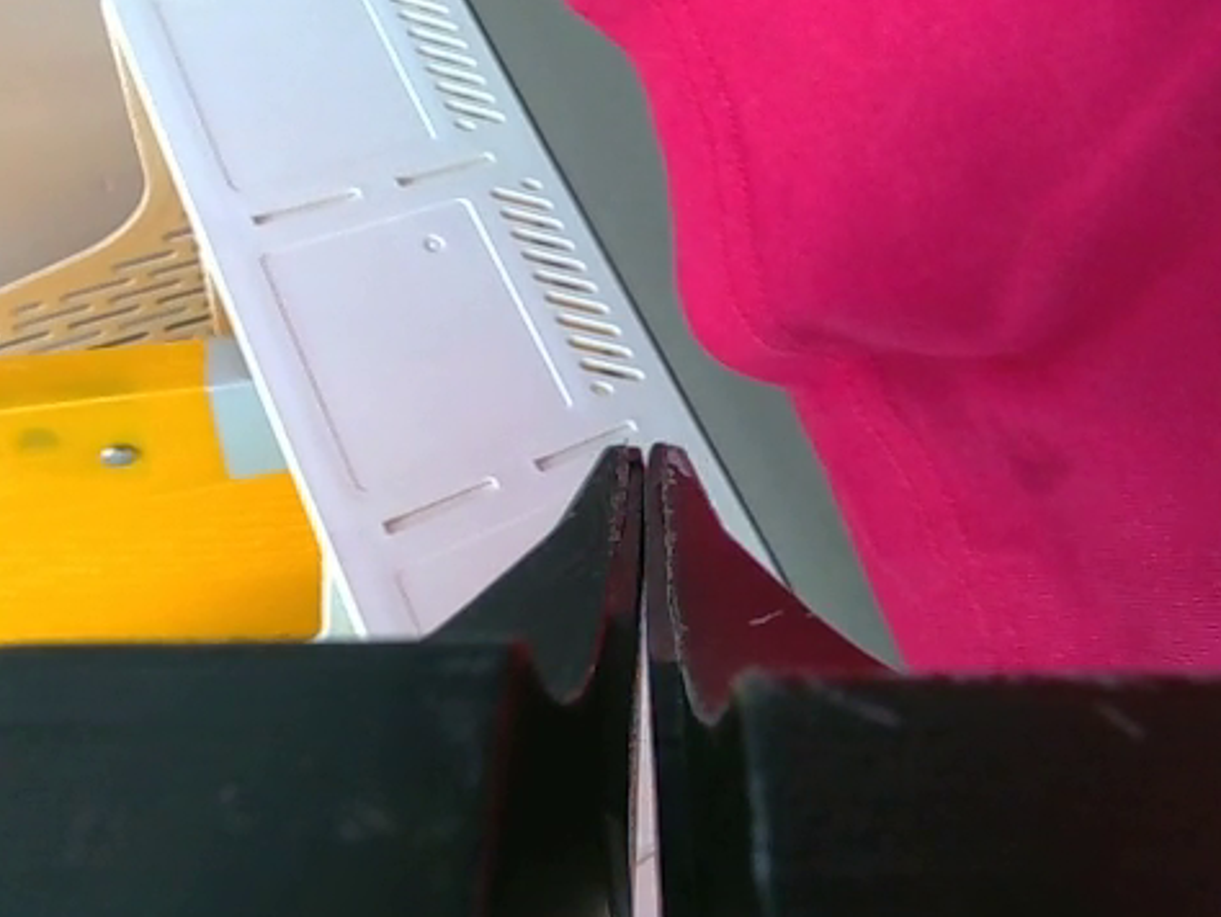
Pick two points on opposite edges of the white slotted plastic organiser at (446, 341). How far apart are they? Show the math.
True size: about 8.7 cm
Opposite edges: (244, 345), (577, 214)
Apparent size = sqrt((577 - 244)^2 + (345 - 214)^2) = 358 px
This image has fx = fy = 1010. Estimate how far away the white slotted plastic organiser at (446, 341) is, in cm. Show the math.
Distance from the camera = focal length * true size / apparent size = 1010 * 8.7 / 358 = 24.5 cm
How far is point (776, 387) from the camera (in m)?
0.209
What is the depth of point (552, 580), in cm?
9.3
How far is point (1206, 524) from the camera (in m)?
0.126
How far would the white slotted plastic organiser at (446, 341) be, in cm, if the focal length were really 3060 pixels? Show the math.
Distance from the camera = focal length * true size / apparent size = 3060 * 8.7 / 358 = 74.4 cm
